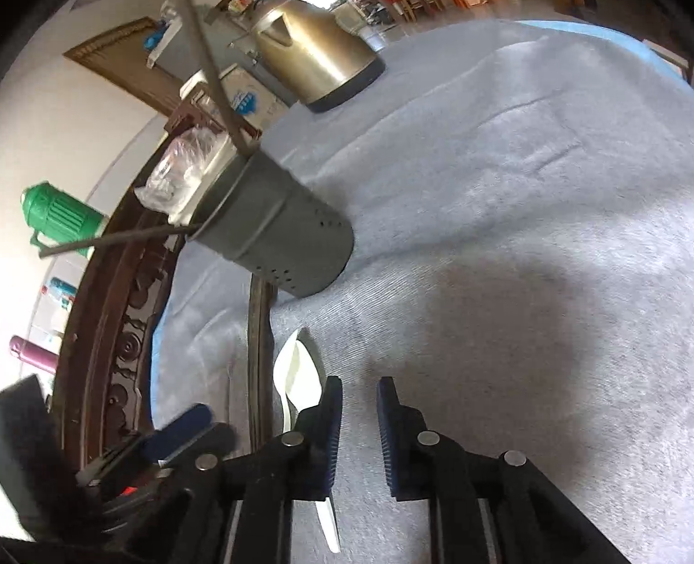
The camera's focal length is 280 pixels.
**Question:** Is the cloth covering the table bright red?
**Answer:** No, it's grey.

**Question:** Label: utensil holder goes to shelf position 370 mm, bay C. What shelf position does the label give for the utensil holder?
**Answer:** 370 mm

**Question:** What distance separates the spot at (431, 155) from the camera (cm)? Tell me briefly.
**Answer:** From the lens, the spot at (431, 155) is about 19.5cm away.

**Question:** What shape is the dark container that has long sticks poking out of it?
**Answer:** It is roughly cylindrical, like a bucket or cup.

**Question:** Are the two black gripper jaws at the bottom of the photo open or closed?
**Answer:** Open

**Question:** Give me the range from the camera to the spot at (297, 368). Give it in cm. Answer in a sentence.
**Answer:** The camera's distance to the spot at (297, 368) comes out to 17.7cm.

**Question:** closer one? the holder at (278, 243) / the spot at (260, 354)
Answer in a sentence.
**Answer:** Of the holder at (278, 243) and the spot at (260, 354), the shallower in depth is the holder.

